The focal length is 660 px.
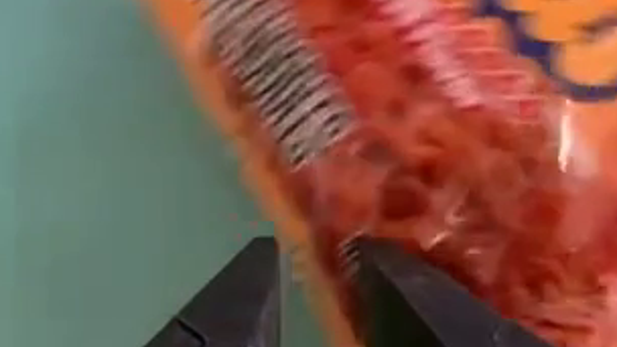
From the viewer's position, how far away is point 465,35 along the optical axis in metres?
0.110

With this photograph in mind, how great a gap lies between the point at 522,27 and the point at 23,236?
0.113 meters

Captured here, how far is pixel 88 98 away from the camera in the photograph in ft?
0.519

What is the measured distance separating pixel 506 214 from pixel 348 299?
1.07 inches

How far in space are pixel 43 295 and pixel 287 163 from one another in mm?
72

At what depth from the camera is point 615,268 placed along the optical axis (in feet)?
0.332

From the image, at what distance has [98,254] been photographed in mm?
148

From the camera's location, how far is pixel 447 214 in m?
0.102

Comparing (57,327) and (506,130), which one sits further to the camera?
(57,327)

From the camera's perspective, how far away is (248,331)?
7.3cm

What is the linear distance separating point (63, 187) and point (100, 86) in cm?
2.7

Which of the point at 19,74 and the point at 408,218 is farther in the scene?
the point at 19,74

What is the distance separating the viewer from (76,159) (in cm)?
15.4

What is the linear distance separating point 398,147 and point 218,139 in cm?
6.4

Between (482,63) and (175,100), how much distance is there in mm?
79

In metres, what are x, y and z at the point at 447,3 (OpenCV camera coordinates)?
(0.023, -0.029, 0.112)

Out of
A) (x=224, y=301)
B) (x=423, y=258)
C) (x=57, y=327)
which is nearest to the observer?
(x=224, y=301)

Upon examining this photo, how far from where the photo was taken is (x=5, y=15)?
6.41 inches

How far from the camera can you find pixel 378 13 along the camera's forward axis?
0.365 ft

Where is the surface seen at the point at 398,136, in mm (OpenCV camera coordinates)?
(14, -6, 105)

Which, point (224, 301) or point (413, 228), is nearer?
point (224, 301)

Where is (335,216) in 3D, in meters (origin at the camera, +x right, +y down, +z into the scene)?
(0.004, 0.007, 0.106)

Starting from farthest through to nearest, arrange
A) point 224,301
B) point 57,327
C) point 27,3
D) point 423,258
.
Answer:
point 27,3 > point 57,327 > point 423,258 > point 224,301
